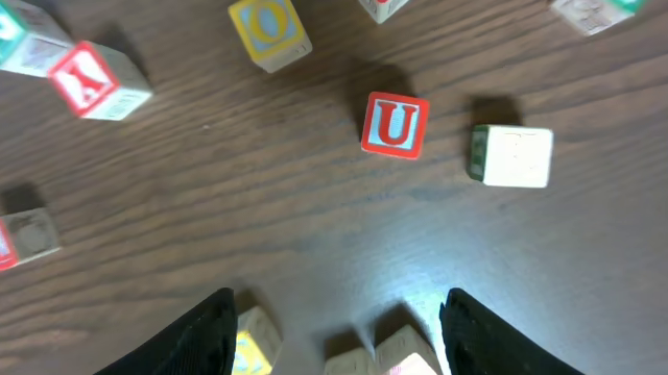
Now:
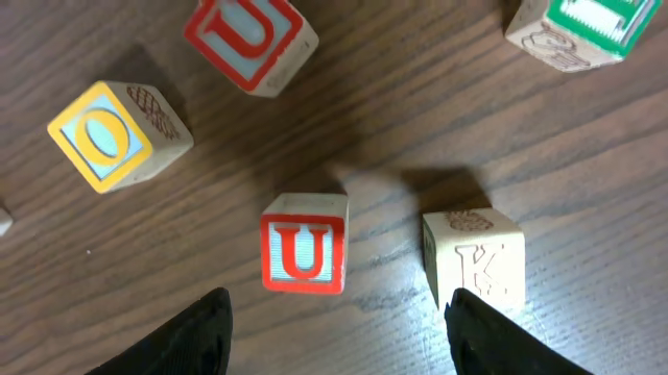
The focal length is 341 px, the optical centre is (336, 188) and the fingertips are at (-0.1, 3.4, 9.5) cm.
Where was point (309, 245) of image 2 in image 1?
[400, 119]
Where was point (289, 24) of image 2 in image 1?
out of view
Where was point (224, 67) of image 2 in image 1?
out of view
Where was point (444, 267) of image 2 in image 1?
[492, 148]
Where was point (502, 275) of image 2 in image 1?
[532, 156]
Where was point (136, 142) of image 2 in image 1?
[292, 27]
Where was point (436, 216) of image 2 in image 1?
[485, 125]
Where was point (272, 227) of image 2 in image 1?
[377, 103]
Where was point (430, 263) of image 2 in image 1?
[479, 154]
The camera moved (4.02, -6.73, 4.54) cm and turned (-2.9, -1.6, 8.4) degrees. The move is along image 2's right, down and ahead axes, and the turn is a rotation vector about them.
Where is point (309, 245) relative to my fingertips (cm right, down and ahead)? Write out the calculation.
Match in image 1: (400, 119)
Lens distortion: small
With the camera's turn undone = (400, 119) rotated by (2.9, 1.6, -8.4) degrees = (398, 91)
Shift in y = 91 - 245 = -154 px
Pixels from centre = 91 - 188 = -97 px
Depth = (focal length · move down - pixels from centre · move ahead) / shift = (341 · (-6.73) - (-97) · 4.54) / (-154) = (-2294.93 - (-440.38)) / (-154) = -1854.55 / (-154) = 12.0 cm
Right of the camera = (x - centre x) · depth / focal length = (309 - 336) · 12.0 / 341 = -1.0 cm
Down from the camera = (y - centre y) · depth / focal length = (245 - 188) · 12.0 / 341 = 2.0 cm
From the fingertips = (right, down, depth) - fingertips = (-1.0, 2.0, 12.0) - (-0.1, 3.4, 9.5) = (-0.9, -1.4, 2.5) cm
If I closed now, would that point be between the fingertips? no
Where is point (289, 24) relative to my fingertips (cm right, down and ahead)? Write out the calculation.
Match in image 1: out of view, so can't triangulate
Depth ≈ 10.4 cm
Right of the camera = (x - centre x) · depth / focal length = (289 - 336) · 10.4 / 341 = -1.4 cm
Down from the camera = (y - centre y) · depth / focal length = (24 - 188) · 10.4 / 341 = -5.0 cm
From the fingertips = (right, down, depth) - fingertips = (-1.4, -5.0, 10.4) - (-0.1, 3.4, 9.5) = (-1.3, -8.4, 0.9) cm
If I closed now, would that point be between the fingertips? no
